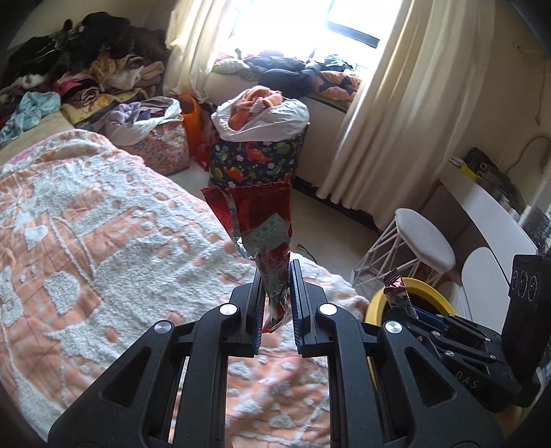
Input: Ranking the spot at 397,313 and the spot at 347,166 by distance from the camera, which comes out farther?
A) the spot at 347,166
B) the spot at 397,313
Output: A
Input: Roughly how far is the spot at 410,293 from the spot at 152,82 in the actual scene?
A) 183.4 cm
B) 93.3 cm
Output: A
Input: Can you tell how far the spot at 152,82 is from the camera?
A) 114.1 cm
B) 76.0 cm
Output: A
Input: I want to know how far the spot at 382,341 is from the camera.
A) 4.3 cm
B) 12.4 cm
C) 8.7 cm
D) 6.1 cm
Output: D
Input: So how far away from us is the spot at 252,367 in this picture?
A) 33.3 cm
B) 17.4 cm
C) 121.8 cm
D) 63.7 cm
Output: B
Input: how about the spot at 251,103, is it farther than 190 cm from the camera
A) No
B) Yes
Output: A
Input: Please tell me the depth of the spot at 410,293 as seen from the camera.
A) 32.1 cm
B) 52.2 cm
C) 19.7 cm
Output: A
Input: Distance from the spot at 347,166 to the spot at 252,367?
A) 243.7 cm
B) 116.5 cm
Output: B
